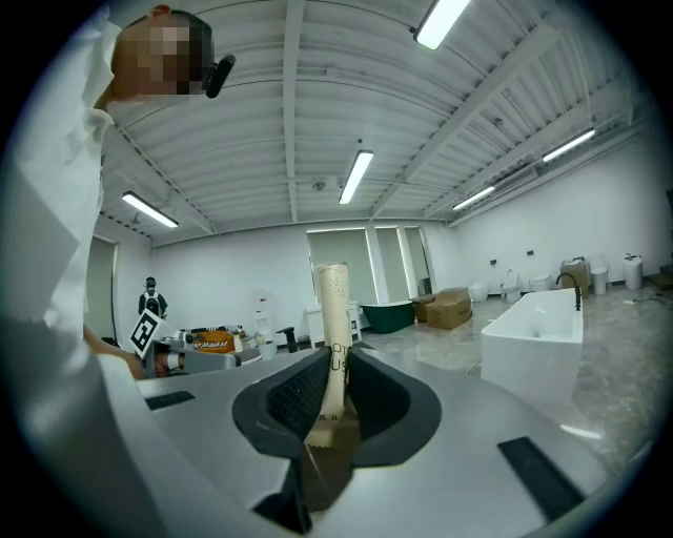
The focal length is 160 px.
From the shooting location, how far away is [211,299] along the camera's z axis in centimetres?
293.6

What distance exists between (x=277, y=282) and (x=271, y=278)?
13.8cm

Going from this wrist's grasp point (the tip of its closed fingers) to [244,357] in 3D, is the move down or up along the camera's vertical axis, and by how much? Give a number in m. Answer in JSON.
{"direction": "down", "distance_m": 1.053}

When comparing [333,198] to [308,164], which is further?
[333,198]

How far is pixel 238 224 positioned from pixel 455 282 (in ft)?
20.927

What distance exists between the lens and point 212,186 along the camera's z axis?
1.944 m

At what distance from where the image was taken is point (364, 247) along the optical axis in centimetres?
410.1

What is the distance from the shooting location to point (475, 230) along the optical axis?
12.897 feet

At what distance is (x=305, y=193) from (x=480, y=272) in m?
5.392

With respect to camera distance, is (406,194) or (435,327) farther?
(406,194)

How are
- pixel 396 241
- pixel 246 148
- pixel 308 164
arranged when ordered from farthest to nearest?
pixel 396 241, pixel 308 164, pixel 246 148

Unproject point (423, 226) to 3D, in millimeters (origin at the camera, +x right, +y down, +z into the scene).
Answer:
(2616, -1371, 4546)

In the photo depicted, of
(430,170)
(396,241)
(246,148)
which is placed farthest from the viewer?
(396,241)

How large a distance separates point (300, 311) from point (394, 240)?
3208mm

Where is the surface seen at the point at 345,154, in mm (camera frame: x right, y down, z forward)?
(81, -1677, 2008)

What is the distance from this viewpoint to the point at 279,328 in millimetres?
3233

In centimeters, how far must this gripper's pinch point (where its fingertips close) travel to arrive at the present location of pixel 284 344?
370.0

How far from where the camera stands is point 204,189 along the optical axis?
6.330 ft

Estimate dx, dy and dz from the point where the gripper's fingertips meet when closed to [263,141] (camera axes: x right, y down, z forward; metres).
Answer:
(-0.919, -1.616, 1.390)

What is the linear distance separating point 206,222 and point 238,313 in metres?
2.077

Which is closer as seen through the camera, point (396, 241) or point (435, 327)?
point (435, 327)

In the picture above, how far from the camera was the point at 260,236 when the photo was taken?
3410mm

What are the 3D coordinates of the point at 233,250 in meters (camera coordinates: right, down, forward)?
(-2.418, -0.444, 3.214)

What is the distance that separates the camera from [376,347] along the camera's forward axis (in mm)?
2555

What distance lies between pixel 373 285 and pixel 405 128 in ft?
10.907

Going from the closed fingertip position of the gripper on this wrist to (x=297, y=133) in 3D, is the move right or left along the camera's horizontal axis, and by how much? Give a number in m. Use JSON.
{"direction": "left", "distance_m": 0.507}

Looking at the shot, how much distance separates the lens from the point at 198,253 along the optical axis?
296.7 centimetres
